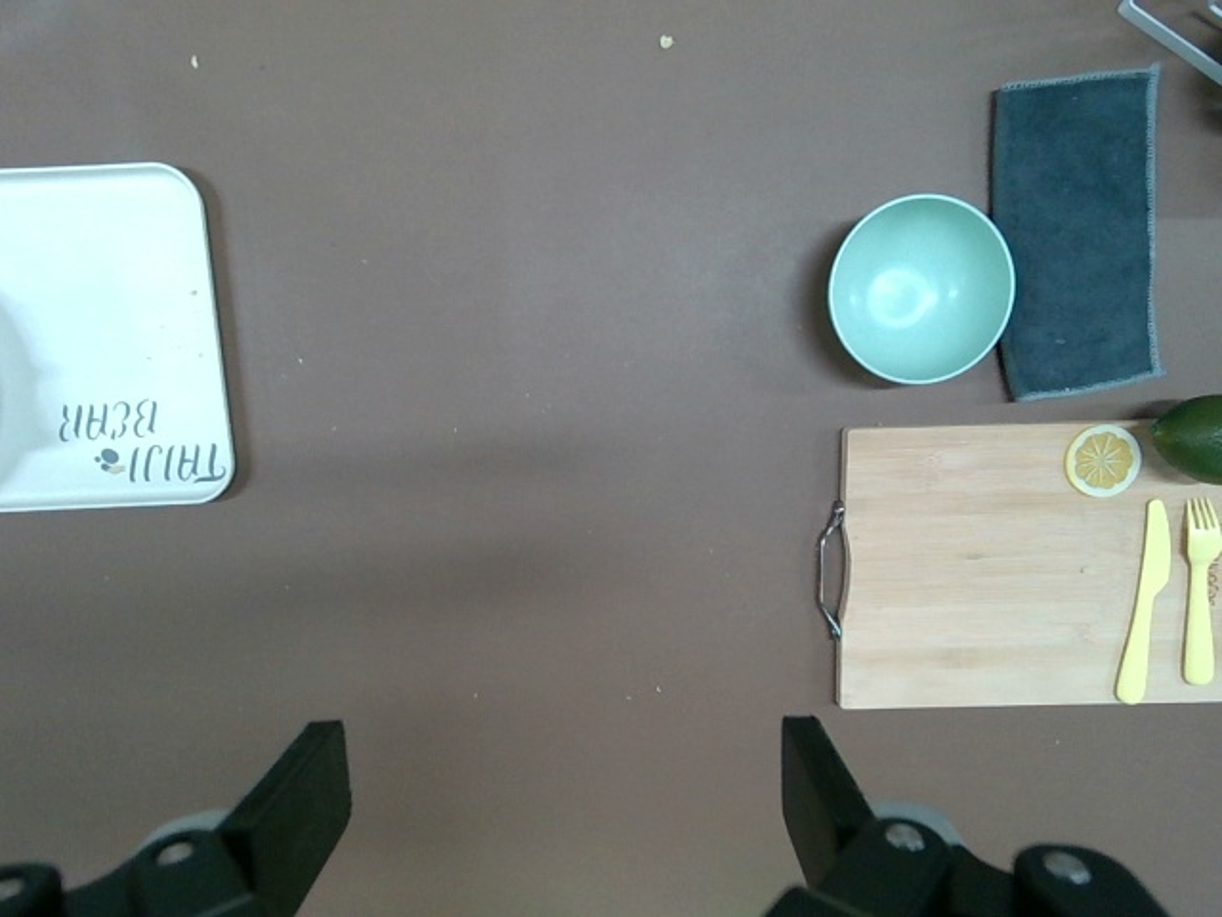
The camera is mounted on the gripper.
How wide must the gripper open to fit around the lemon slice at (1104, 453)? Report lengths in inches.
2.3
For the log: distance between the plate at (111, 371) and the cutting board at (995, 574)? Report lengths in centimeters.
73.8
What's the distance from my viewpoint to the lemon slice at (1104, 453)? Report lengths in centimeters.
58.1
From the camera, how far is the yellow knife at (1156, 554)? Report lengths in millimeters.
594
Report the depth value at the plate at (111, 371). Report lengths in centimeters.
59.4
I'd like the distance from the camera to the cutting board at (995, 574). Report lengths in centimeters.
59.9
